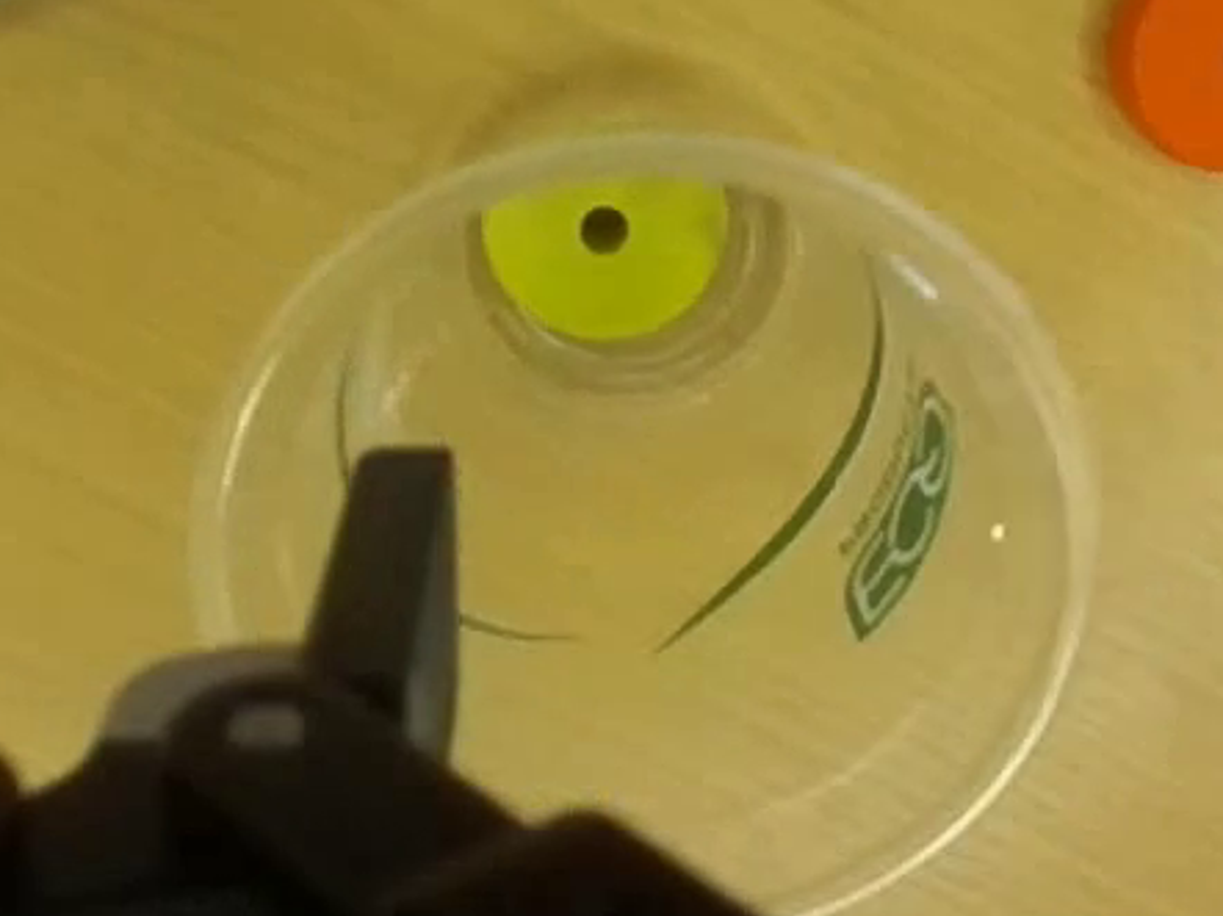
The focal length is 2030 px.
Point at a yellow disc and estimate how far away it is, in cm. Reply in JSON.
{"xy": [607, 250], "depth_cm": 31.4}
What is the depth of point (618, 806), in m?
0.35
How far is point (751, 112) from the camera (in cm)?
31.1
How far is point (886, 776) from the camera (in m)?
0.35
